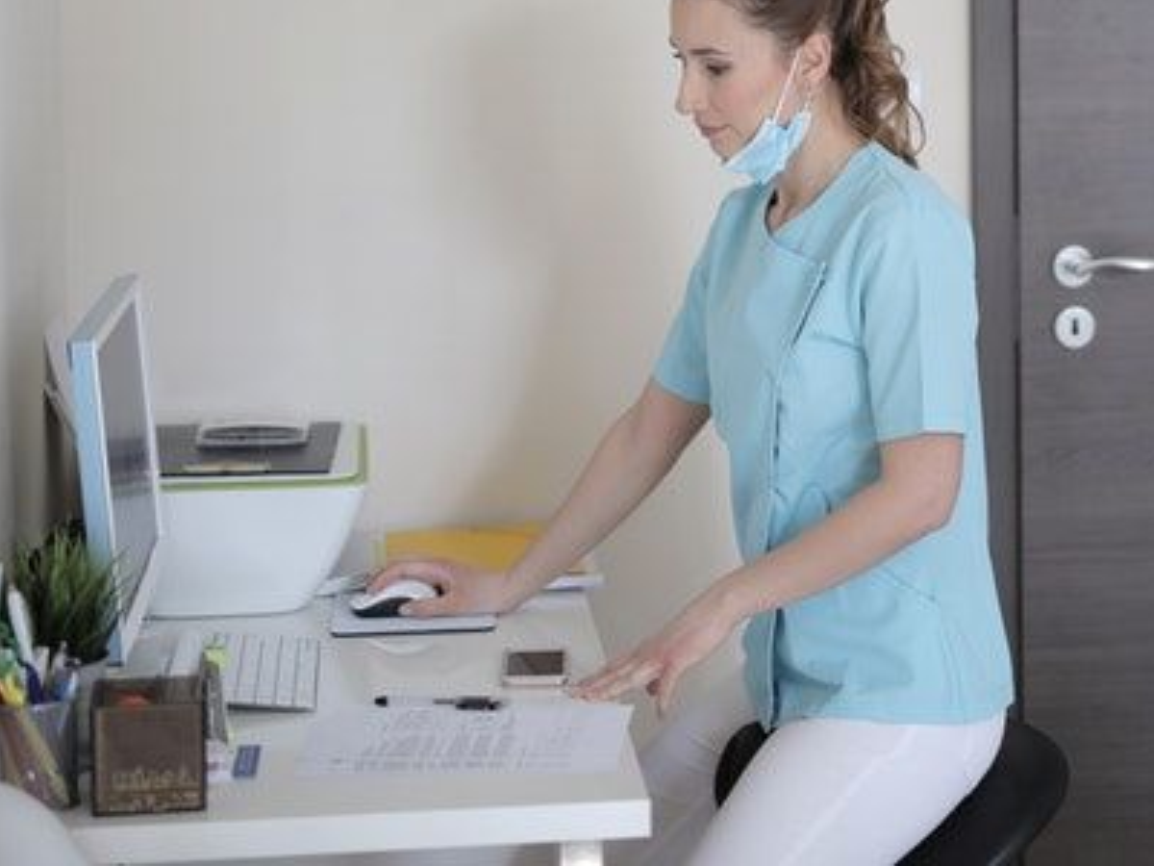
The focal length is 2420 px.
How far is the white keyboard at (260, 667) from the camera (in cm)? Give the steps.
Edge pixels: (200, 656), (321, 656)
Real span ≈ 11.0 cm
Apparent span = 321 − 200 = 121 px
Depth = focal length × real span / apparent span = 2420 × 11.0 / 121 = 220.0 cm
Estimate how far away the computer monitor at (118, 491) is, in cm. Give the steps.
Edge pixels: (98, 298), (133, 641)
Real span ≈ 29.7 cm
Apparent span = √((133 − 98)² + (641 − 298)²) = 345 px
Depth = focal length × real span / apparent span = 2420 × 29.7 / 345 = 208.3 cm
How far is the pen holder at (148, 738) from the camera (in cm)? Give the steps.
Edge pixels: (147, 676), (147, 815)
Real span ≈ 10.1 cm
Apparent span = 815 − 676 = 139 px
Depth = focal length × real span / apparent span = 2420 × 10.1 / 139 = 175.8 cm
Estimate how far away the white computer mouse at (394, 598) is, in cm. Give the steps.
Edge pixels: (353, 614), (435, 584)
Real span ≈ 8.8 cm
Apparent span = √((435 − 353)² + (614 − 584)²) = 87 px
Depth = focal length × real span / apparent span = 2420 × 8.8 / 87 = 244.8 cm
